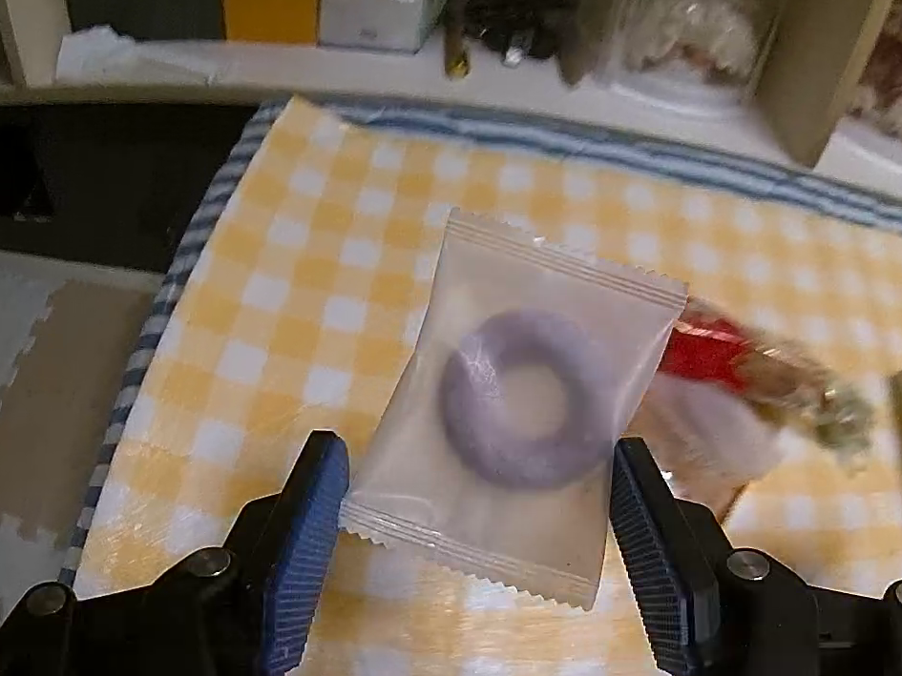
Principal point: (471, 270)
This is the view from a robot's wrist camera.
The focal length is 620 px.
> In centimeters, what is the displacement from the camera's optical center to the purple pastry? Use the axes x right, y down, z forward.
(1.1, 0.8, 13.2)
